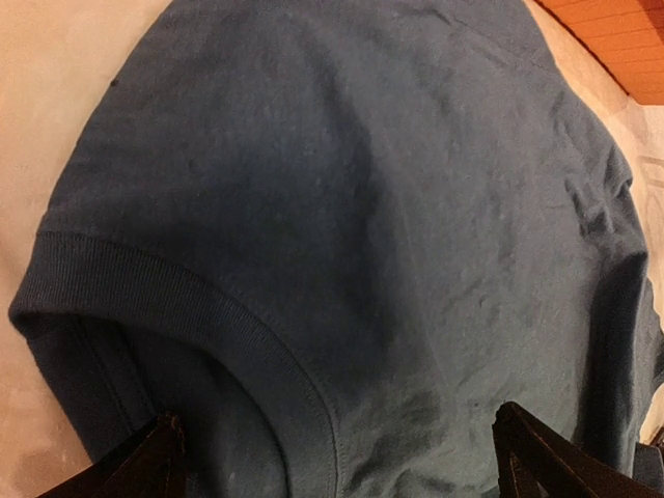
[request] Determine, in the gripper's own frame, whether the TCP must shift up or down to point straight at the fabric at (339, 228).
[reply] up
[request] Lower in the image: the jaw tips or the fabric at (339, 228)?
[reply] the jaw tips
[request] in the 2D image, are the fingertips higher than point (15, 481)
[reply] yes
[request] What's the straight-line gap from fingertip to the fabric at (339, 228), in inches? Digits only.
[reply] 2.5
